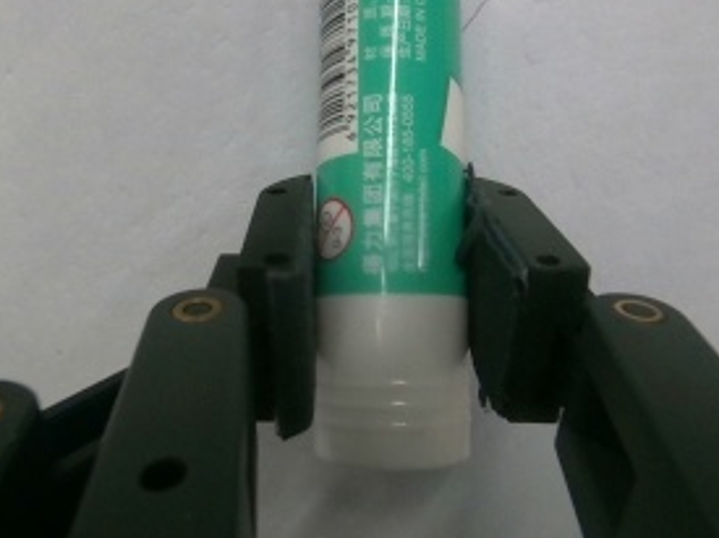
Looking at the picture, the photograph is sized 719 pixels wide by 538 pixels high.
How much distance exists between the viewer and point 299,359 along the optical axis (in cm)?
7.3

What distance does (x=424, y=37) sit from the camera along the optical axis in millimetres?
85

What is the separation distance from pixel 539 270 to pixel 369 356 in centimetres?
2.4

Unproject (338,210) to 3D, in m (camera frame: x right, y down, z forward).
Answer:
(-0.003, -0.009, 0.084)

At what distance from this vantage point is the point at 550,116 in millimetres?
112

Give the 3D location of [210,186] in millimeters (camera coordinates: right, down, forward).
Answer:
(-29, -16, 110)

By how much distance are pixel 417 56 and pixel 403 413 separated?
51 millimetres

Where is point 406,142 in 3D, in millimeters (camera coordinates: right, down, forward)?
(7, -18, 82)

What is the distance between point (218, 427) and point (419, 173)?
0.045 metres

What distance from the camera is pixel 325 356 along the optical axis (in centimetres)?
7.8

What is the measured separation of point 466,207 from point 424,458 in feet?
0.123

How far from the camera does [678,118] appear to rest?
4.41 inches

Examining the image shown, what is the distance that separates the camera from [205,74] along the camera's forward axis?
0.112m

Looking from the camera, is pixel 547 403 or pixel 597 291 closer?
pixel 547 403

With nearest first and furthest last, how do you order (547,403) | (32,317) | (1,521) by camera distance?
(1,521)
(547,403)
(32,317)

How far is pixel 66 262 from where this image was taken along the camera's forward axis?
108 mm

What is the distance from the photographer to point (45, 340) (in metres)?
0.107

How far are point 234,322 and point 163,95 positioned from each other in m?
0.063

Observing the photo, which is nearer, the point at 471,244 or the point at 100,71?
the point at 471,244

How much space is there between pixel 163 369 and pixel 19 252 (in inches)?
2.61

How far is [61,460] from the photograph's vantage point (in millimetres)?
63

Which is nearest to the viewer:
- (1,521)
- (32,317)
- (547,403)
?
(1,521)

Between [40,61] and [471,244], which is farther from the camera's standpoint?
[40,61]
